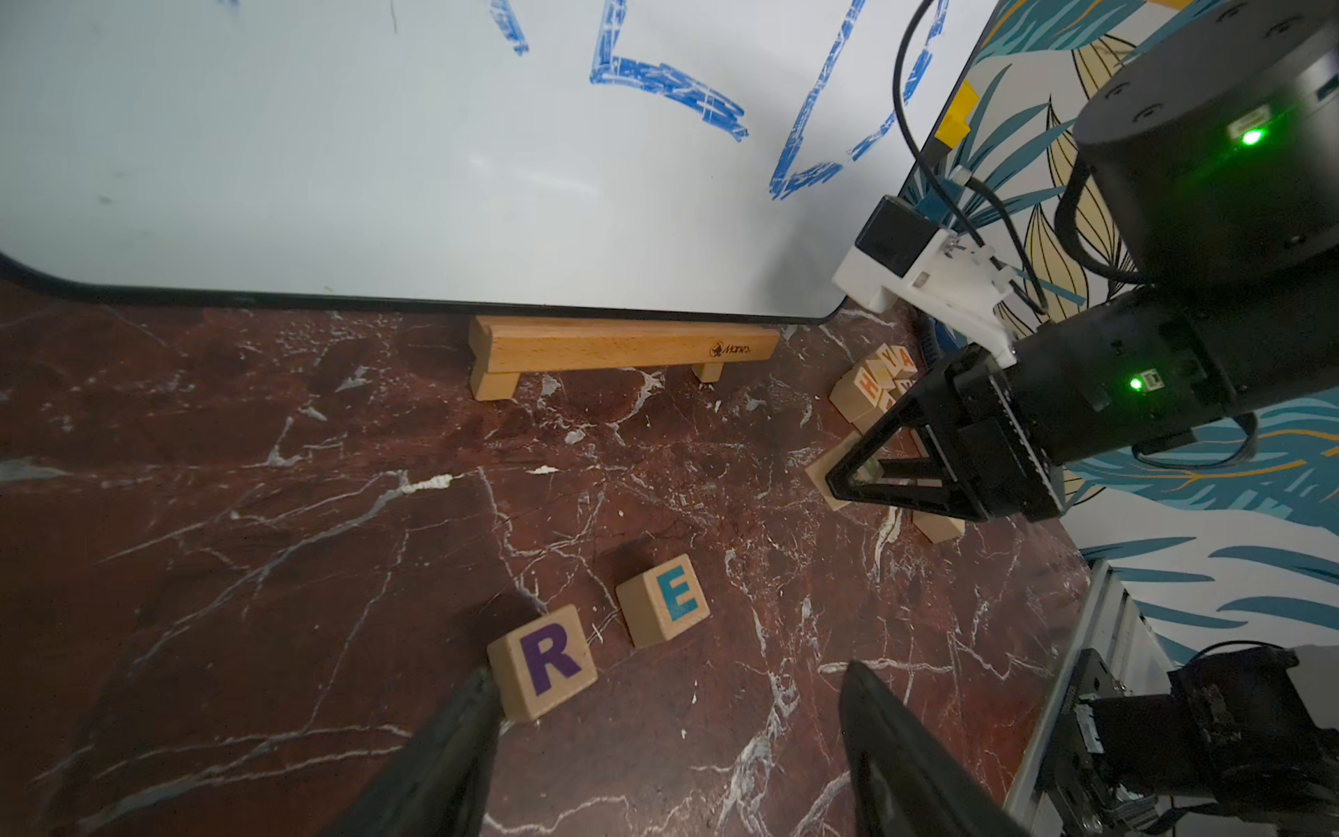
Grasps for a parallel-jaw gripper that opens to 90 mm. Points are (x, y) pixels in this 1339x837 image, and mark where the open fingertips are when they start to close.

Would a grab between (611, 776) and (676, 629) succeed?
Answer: No

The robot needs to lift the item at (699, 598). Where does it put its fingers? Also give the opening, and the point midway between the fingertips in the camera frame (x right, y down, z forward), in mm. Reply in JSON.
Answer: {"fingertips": [[648, 702], [650, 525]], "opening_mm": 79, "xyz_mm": [-9, 88, 234]}

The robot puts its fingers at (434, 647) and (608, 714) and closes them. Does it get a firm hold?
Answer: Yes

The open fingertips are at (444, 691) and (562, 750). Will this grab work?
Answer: No

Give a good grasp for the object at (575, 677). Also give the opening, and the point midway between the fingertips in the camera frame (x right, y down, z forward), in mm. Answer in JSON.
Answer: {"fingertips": [[446, 677], [605, 656]], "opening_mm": 66, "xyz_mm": [-56, 97, 194]}

